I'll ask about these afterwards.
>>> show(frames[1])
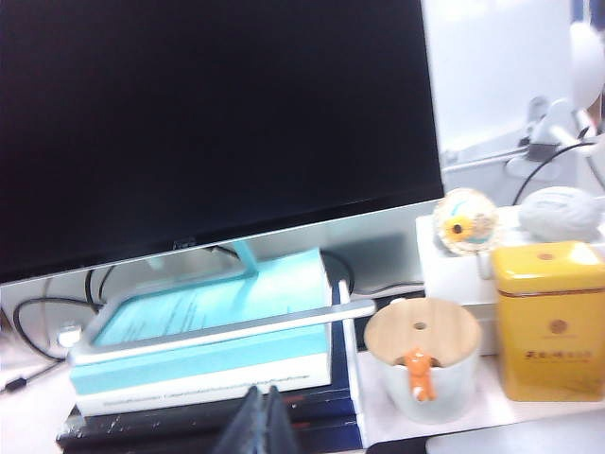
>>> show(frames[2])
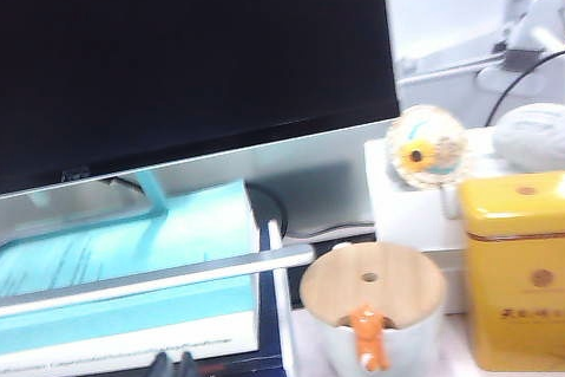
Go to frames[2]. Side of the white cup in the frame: right.
